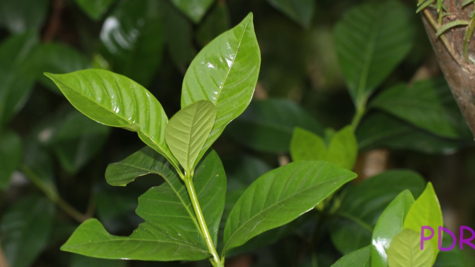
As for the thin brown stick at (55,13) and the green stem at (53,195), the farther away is the thin brown stick.
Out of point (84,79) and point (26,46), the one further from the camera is point (26,46).
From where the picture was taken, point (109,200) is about 69.9 cm away.
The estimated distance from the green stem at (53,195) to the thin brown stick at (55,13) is 21.6 cm.
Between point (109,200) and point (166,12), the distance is 16.0 cm.
